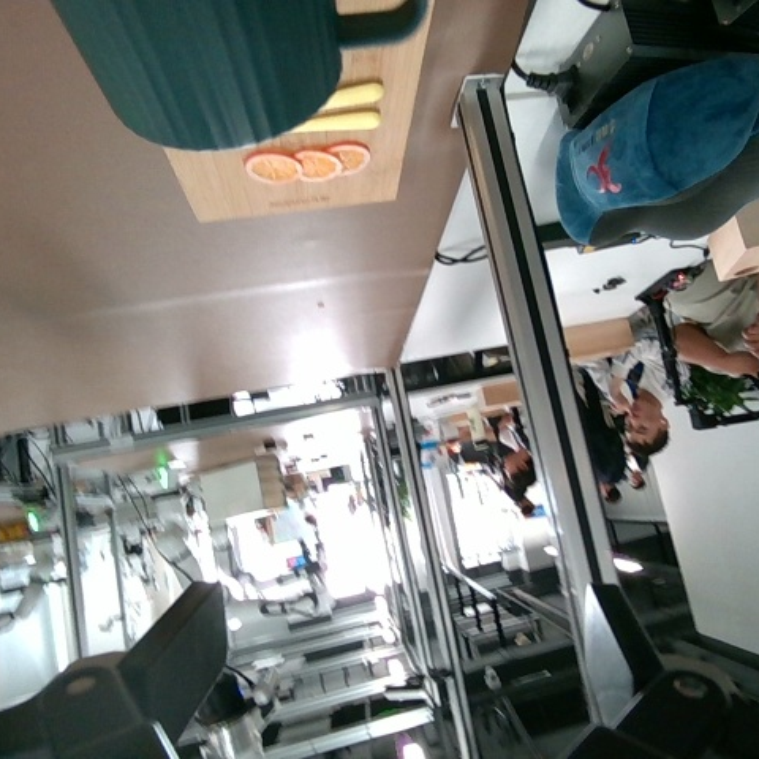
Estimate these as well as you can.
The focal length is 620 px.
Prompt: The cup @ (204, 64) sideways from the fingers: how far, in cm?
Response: 5.5 centimeters to the left to line up with the cup @ (204, 64).

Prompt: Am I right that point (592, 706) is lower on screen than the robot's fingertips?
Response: Yes.

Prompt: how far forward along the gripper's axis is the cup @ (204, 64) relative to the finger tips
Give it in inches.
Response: Roughly 0.6 inches.

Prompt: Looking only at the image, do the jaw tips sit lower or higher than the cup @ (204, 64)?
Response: In the image, the jaw tips appear lower than the cup @ (204, 64).

